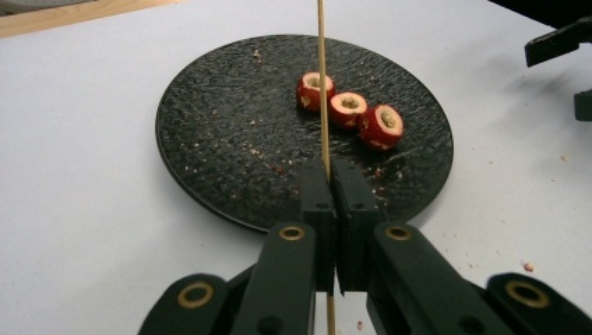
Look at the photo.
**Question:** please estimate depth for point <314, 147>
Answer in m.
**Answer:** 0.216 m.

**Question:** Which is closer: point <212, 143>, point <233, 299>?
**Answer:** Point <233, 299>.

**Question:** Please determine how far apart point <233, 299> and point <143, 62> are. Answer in m.
**Answer:** 0.278 m.

**Question:** Less than 0.4 m from the camera: is that where point <90, 239> is? Yes or no?
**Answer:** Yes.

**Question:** Say the depth of point <143, 62>. Answer in m.
**Answer:** 0.276 m.

